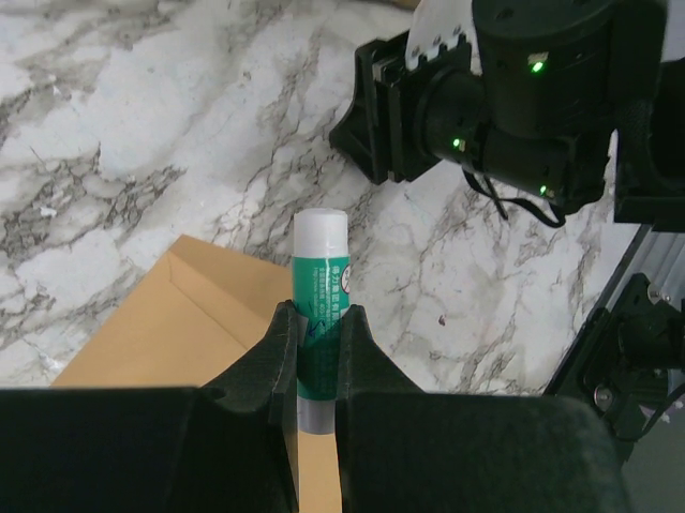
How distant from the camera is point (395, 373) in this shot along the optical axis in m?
0.09

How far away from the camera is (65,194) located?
0.28m

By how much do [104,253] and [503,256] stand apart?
0.37 meters

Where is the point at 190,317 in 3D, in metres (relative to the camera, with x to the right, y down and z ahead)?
(-0.107, 0.043, 0.295)

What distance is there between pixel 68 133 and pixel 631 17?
1.057 feet

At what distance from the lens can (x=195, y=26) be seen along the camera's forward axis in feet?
1.13

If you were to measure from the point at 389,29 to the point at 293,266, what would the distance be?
1.292 feet

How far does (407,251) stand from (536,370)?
0.639 ft

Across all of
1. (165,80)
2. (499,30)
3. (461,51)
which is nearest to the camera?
(499,30)

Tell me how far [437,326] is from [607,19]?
11.06 inches

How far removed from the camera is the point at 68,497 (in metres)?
0.03

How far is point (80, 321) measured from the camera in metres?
0.27

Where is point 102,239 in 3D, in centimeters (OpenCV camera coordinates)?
(-16.2, -1.1, 28.2)

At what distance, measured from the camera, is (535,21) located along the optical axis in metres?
0.16

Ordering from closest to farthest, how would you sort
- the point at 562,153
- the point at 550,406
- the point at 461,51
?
the point at 550,406, the point at 562,153, the point at 461,51

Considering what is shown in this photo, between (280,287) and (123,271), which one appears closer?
(123,271)

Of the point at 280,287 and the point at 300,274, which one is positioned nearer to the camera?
the point at 300,274

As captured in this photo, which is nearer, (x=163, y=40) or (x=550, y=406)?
(x=550, y=406)

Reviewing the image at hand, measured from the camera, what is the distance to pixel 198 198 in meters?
0.32

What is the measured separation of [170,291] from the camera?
0.29 metres

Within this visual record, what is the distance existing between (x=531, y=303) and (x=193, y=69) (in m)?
0.40

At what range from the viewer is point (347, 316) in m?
0.13

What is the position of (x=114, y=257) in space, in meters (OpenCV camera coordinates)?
(-0.154, 0.001, 0.283)
